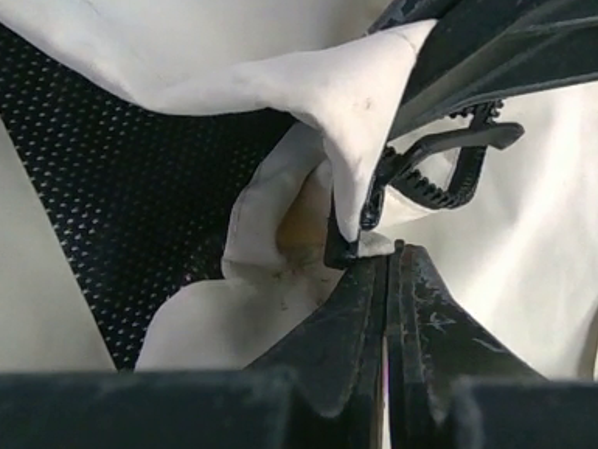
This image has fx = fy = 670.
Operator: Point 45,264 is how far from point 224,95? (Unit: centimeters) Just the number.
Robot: 7.3
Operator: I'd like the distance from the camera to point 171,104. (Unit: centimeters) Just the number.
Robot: 11.9
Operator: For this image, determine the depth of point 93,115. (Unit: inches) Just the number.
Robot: 6.9
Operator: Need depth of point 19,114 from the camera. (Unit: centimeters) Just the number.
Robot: 16.7
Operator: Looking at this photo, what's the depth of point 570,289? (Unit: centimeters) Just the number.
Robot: 23.9
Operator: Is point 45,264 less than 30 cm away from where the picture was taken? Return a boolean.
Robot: true
